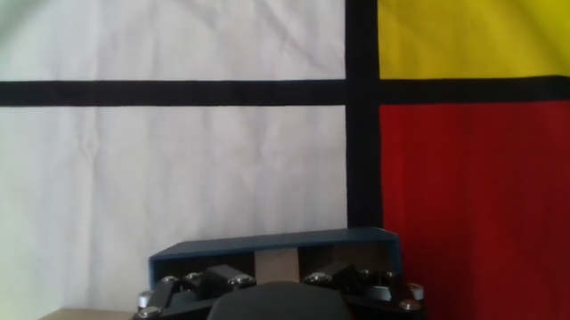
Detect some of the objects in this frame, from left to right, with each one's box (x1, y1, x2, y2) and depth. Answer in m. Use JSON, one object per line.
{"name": "color block fabric backdrop", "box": [0, 0, 347, 319], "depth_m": 0.305}
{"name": "beige wooden block", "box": [255, 249, 299, 284], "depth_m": 0.271}
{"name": "color block fabric backdrop", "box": [378, 0, 570, 320], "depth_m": 0.317}

